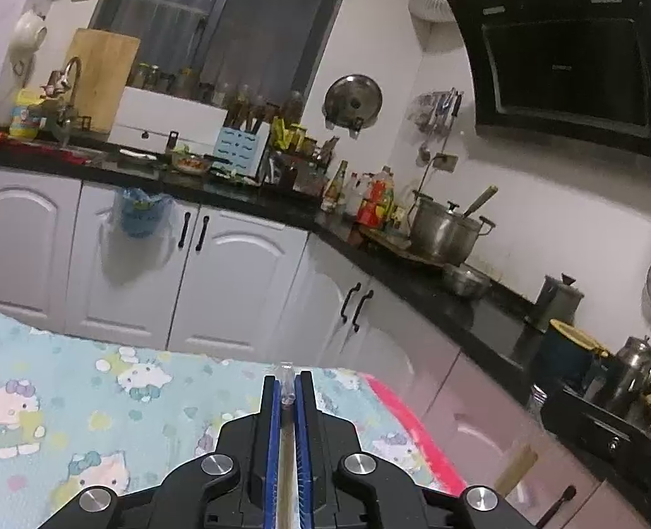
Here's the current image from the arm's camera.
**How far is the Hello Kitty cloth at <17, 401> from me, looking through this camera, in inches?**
13.2 inches.

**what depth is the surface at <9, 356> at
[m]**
0.389 metres.

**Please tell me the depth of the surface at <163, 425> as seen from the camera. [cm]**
42.3 centimetres.

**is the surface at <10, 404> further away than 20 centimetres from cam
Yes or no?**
Yes.

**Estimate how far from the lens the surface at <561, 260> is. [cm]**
108.8 centimetres.

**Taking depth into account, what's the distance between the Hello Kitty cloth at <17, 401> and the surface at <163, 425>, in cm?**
19.3 centimetres.

